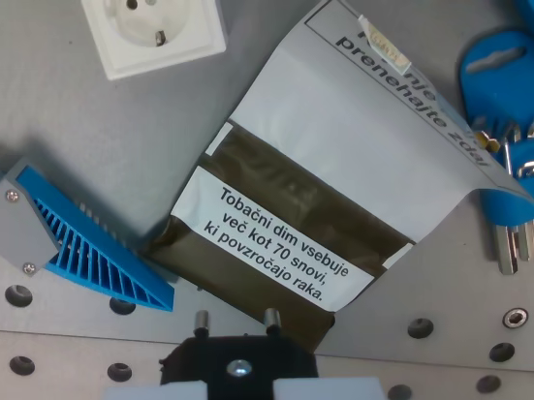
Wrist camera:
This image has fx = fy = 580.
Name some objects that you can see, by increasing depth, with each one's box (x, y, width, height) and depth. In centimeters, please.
- white power socket: [82, 0, 144, 80], 29.0 cm
- blue hex key set: [459, 31, 75, 244], 33.7 cm
- brown tobacco pouch: [145, 125, 267, 226], 37.1 cm

